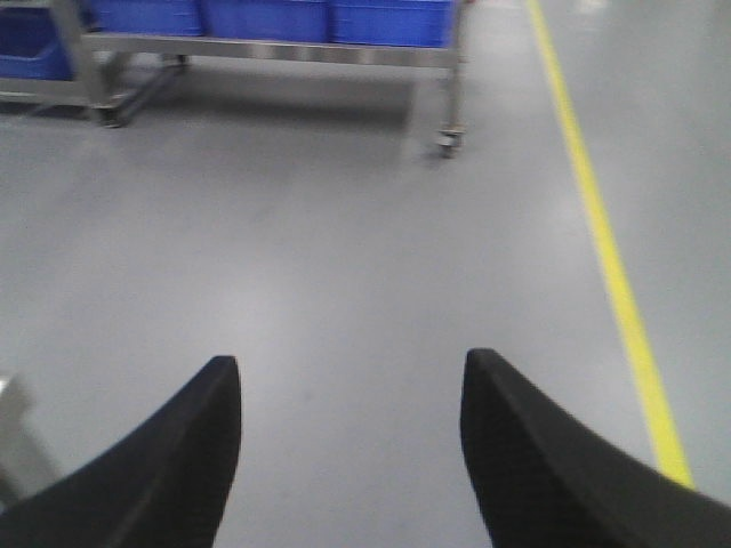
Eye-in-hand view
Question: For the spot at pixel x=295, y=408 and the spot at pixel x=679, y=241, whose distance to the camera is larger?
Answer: The spot at pixel x=679, y=241

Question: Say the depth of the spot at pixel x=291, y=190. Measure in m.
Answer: 1.67 m

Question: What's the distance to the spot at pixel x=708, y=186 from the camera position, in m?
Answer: 1.94 m

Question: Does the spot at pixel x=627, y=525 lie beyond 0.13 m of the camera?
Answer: No

